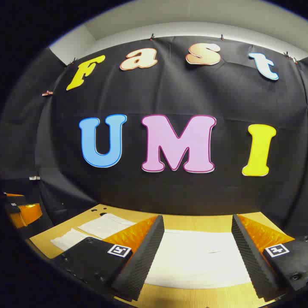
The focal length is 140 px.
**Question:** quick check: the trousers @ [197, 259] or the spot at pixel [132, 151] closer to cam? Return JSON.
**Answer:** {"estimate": "trousers @ [197, 259]"}

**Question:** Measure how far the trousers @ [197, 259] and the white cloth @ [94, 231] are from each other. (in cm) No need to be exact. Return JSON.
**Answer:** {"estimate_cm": 46}

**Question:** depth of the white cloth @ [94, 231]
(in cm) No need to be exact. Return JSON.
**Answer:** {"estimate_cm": 50}

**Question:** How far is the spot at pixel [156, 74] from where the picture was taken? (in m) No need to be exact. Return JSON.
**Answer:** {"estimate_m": 0.58}

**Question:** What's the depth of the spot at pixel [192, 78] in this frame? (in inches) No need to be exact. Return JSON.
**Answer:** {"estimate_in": 21}

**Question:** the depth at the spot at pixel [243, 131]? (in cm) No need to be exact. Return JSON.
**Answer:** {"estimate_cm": 51}

